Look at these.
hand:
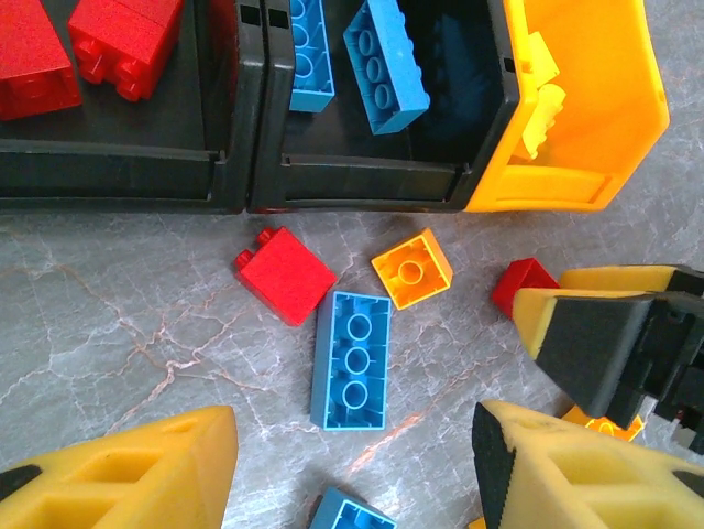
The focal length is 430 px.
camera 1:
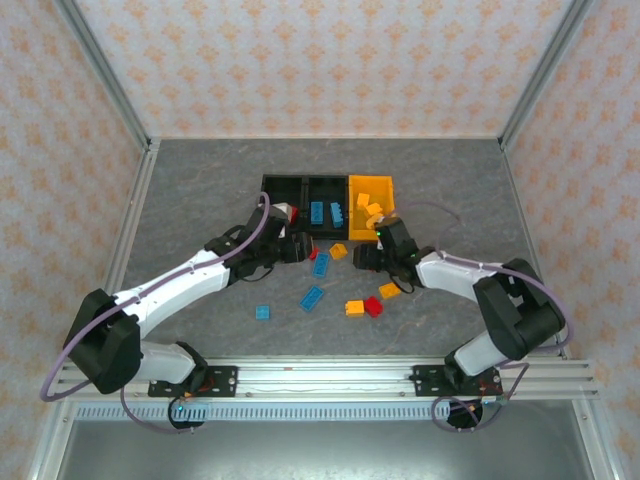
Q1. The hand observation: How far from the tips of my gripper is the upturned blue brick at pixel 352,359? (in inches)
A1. 4.8

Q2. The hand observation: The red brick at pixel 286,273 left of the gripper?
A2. yes

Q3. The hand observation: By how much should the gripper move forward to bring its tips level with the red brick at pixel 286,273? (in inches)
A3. 4.5

